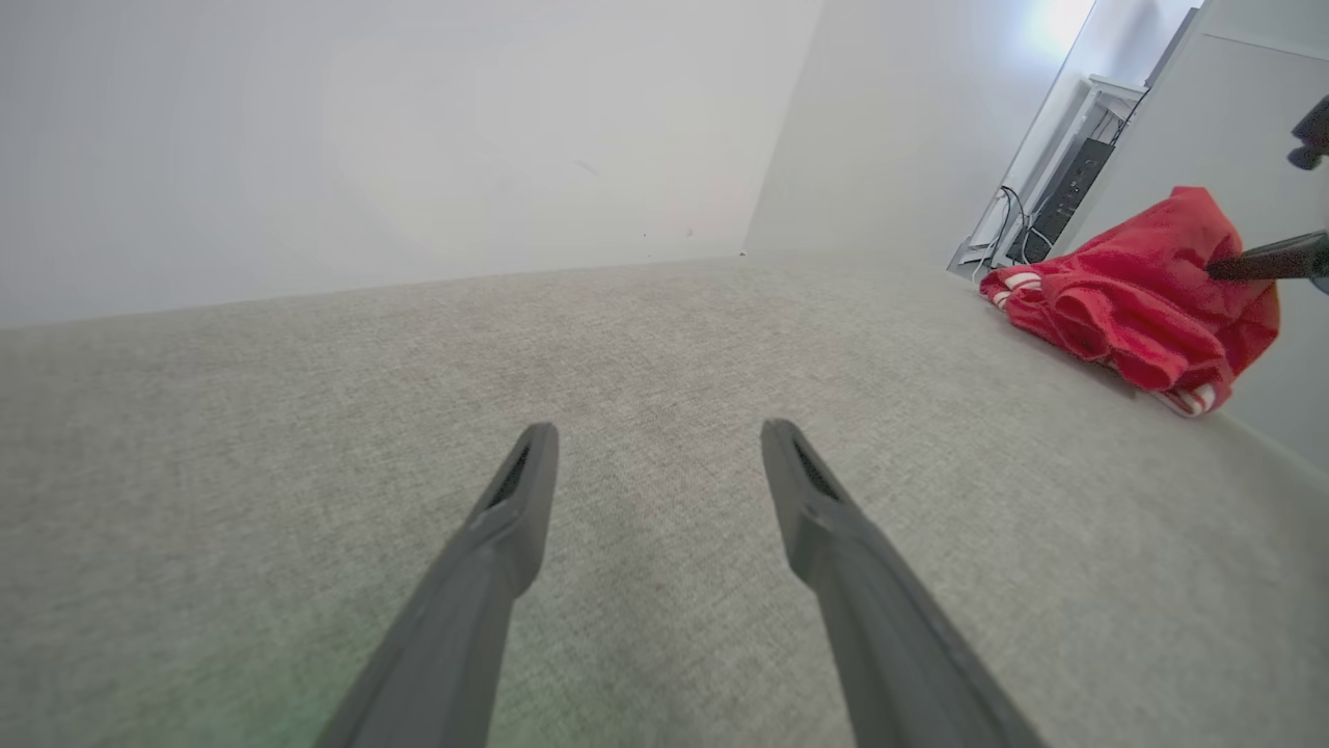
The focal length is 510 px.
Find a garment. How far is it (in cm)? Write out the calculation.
Pixel: (1132, 291)
Opposite edges: (1092, 239), (1216, 408)
Apparent size = sqrt((1216 - 1092)**2 + (408 - 239)**2) = 210 px
True size ~ 13.6 cm
Depth = focal length * true size / apparent size = 510 * 13.6 / 210 = 33.0 cm
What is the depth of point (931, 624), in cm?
6.1
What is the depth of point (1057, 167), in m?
1.772
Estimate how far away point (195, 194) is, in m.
0.280
